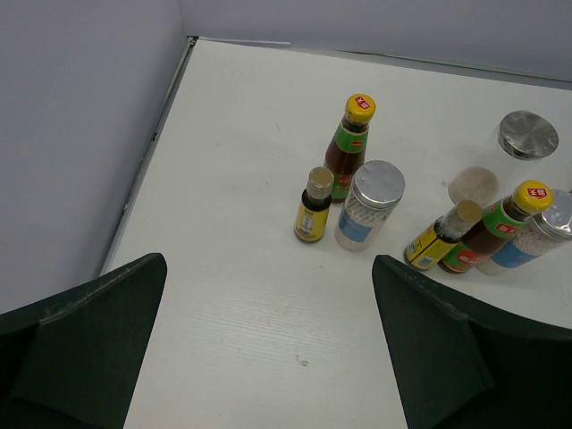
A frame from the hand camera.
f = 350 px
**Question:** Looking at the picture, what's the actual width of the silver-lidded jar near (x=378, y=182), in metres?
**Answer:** roughly 0.052 metres

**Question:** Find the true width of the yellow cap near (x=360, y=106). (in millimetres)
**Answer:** It's about 32 millimetres across.

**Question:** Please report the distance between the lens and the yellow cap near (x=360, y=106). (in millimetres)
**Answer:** Around 373 millimetres.

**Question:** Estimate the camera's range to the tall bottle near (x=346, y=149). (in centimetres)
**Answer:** About 42.2 centimetres.

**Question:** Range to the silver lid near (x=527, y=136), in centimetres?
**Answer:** The camera is 41.0 centimetres from the silver lid near (x=527, y=136).

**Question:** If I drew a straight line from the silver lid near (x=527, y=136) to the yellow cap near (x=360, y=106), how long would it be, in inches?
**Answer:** roughly 8.4 inches

